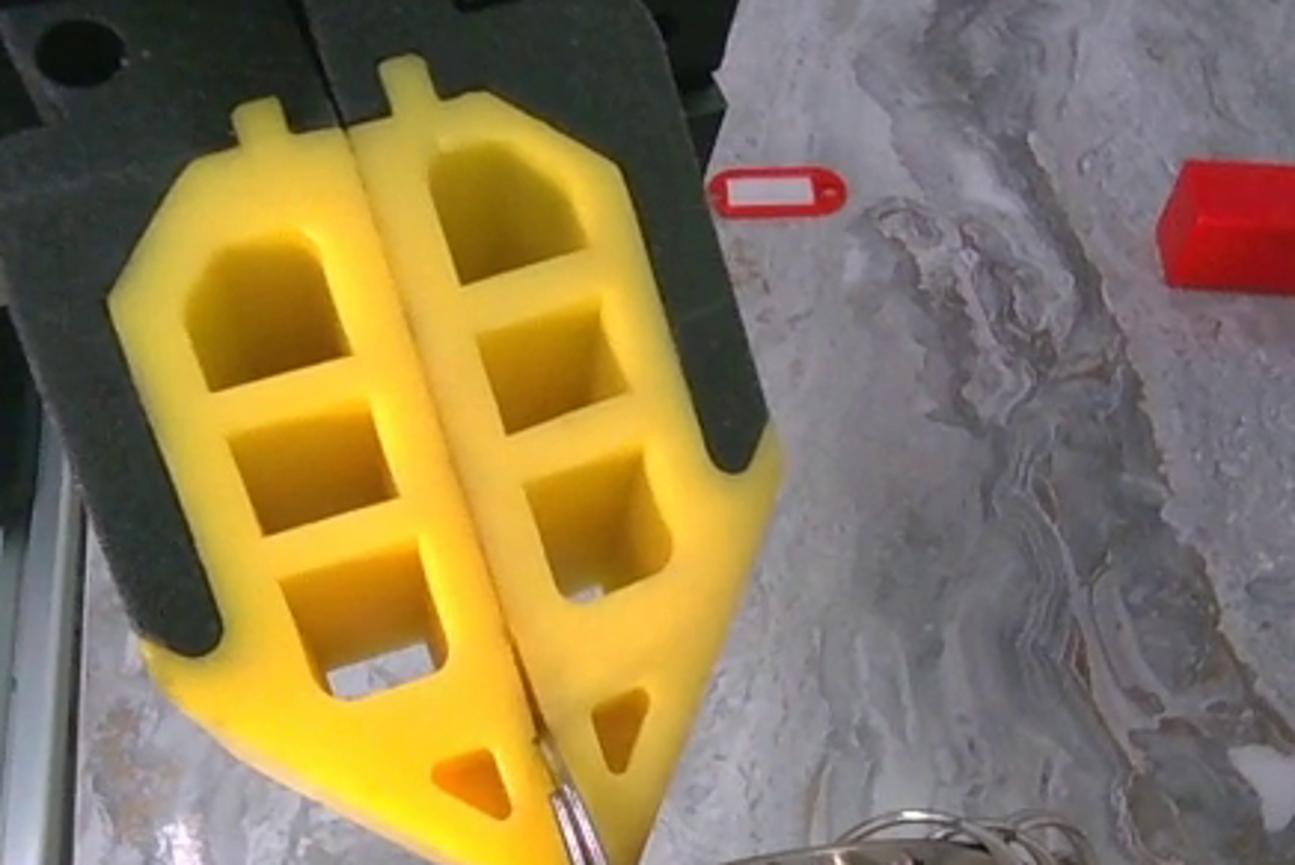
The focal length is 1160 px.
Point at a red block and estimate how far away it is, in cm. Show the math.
Location: (1266, 227)
Opposite edges: (1276, 291), (1284, 164)
Apparent span = sqrt((1284 - 1276)**2 + (291 - 164)**2) = 127 px
True span ~ 3.9 cm
Depth = focal length * true span / apparent span = 1160 * 3.9 / 127 = 35.6 cm
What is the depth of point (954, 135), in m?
0.42
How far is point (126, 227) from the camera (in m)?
0.08
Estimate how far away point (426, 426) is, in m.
0.09
